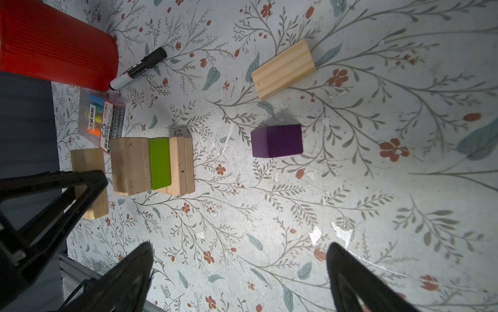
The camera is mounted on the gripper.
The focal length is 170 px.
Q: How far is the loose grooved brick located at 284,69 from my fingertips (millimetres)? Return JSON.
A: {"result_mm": 158}
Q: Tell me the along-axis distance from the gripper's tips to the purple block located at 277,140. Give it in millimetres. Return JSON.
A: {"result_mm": 99}
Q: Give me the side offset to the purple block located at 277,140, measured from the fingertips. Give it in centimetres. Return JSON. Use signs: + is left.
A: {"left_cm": -4.0}
